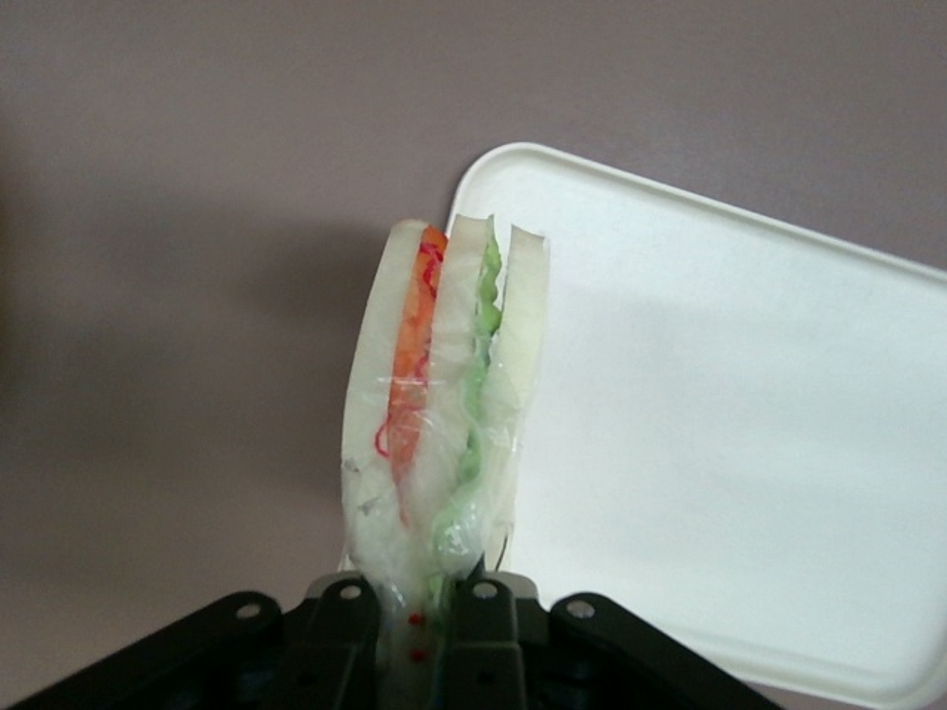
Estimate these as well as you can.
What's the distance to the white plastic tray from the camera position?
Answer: approximately 33.0 centimeters
